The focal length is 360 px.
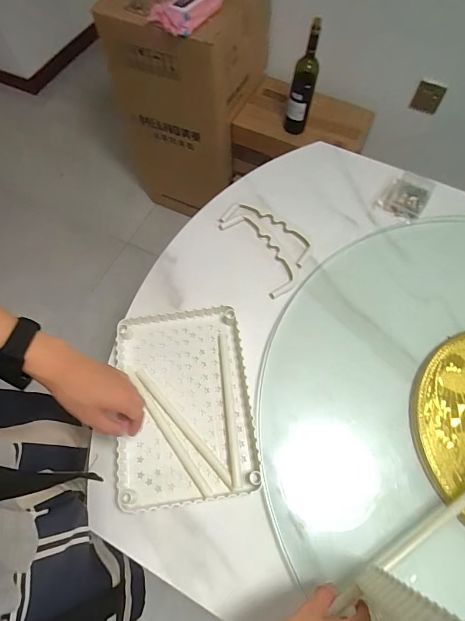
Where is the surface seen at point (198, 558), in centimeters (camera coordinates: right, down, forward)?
(-4.5, 33.2, 48.1)

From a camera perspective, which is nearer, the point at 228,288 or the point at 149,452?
the point at 149,452

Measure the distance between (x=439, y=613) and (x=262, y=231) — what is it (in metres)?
0.580

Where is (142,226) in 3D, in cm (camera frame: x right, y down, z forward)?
(-42.1, -39.4, 168.6)

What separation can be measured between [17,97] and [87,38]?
27.69 inches

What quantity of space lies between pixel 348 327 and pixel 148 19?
1.007 meters

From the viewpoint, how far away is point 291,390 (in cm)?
57.0

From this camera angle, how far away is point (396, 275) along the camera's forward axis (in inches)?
26.40

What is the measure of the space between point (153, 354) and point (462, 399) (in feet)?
1.613

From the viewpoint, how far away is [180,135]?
1270mm

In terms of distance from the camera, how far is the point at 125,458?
1.722ft

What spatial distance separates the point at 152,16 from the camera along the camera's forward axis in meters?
0.974

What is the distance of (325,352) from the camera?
600mm

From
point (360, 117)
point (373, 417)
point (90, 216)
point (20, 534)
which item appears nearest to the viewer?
point (20, 534)

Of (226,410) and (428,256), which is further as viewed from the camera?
(428,256)

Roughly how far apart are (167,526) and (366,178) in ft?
2.365

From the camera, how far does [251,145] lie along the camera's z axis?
1314 millimetres

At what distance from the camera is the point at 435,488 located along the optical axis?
49.7 centimetres

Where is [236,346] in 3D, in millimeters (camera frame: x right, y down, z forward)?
(6, 60, 596)

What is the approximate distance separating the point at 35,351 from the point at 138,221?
143.1 cm

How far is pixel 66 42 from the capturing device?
6.554 feet

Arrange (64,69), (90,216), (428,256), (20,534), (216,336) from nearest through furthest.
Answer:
(20,534) < (216,336) < (428,256) < (90,216) < (64,69)

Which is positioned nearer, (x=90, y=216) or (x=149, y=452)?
(x=149, y=452)
